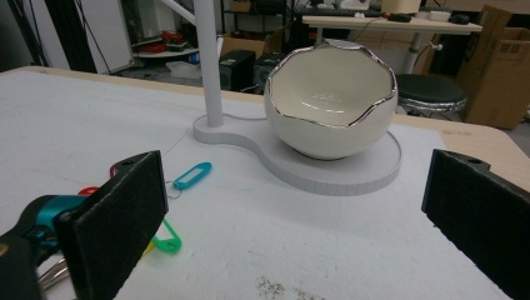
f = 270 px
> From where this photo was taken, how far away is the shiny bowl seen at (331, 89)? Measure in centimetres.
31.9 centimetres
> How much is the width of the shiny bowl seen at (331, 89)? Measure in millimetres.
128 millimetres
